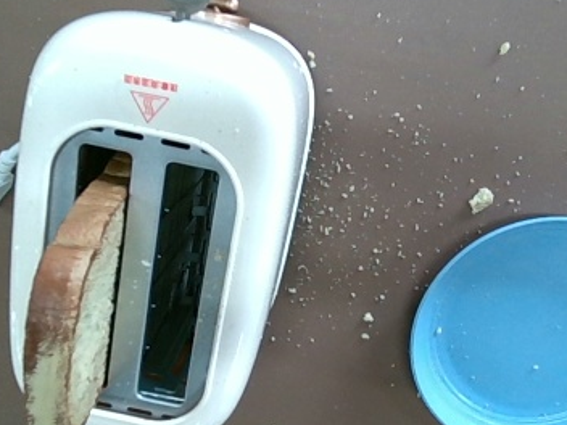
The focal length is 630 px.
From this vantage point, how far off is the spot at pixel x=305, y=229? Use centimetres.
45.9

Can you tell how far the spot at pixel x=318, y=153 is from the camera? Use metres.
0.443

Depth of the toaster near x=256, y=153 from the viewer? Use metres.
0.282

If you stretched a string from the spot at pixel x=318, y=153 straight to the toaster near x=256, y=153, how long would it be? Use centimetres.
16.6

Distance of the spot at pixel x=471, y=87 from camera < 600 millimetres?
Yes.

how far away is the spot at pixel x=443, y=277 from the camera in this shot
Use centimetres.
44.6

